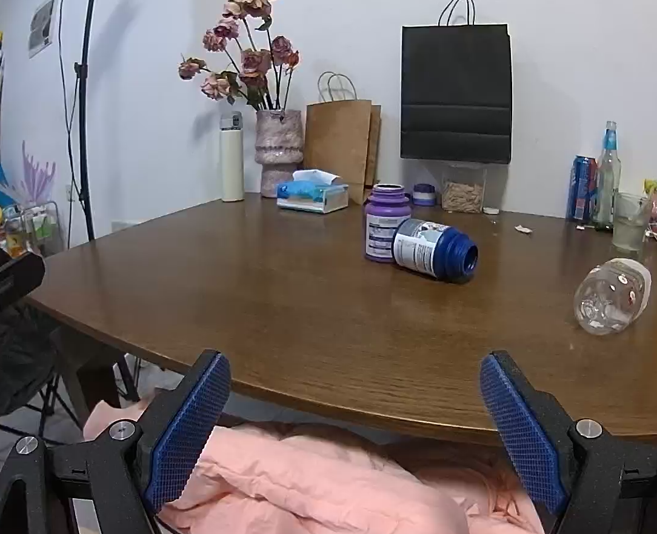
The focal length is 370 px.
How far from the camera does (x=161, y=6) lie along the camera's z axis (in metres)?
1.029

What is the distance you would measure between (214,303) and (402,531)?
28.1 cm

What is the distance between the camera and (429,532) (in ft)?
0.672

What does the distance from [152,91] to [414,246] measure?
1210mm

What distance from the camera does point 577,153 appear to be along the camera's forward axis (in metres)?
0.749

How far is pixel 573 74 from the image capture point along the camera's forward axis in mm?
685

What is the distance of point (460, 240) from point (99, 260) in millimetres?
523

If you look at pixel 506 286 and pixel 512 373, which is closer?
pixel 512 373

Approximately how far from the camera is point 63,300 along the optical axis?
0.375m

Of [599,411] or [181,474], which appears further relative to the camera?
[599,411]

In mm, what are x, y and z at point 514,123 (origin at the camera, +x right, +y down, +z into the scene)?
(455, -352, 791)

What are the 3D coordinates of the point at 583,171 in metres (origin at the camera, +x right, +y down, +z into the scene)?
(0.610, -0.226, 0.723)

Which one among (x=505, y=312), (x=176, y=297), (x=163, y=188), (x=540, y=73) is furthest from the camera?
(x=163, y=188)

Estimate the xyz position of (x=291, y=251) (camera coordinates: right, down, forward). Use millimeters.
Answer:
(-55, -22, 545)

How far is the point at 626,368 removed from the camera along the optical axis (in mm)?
234

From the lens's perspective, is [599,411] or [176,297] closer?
[599,411]

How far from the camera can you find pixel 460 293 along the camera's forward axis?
0.399 metres

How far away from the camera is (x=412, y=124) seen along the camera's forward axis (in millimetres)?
782

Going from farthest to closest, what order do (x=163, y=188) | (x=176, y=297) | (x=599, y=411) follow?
1. (x=163, y=188)
2. (x=176, y=297)
3. (x=599, y=411)

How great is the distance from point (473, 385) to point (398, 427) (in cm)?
6.7

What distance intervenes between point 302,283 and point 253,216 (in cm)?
38.6

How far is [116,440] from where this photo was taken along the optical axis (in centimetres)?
6.7

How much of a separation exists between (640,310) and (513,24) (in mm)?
786
